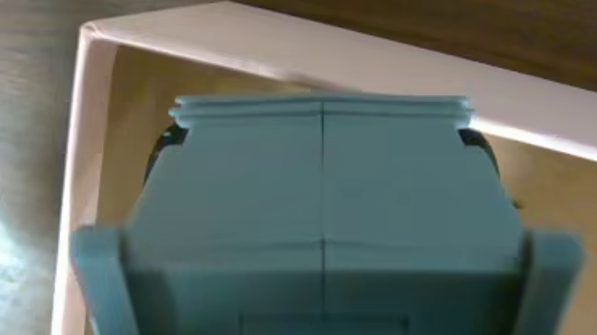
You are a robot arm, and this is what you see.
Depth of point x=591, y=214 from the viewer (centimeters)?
About 20.0 cm.
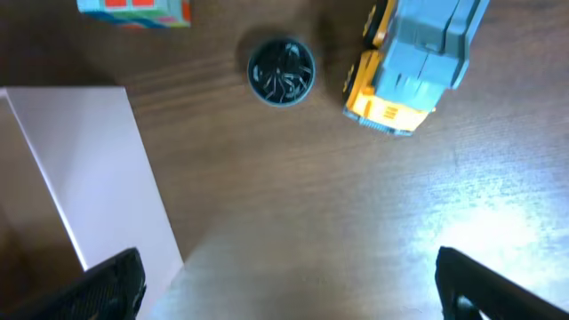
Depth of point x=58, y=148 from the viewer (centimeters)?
About 18.5 cm.
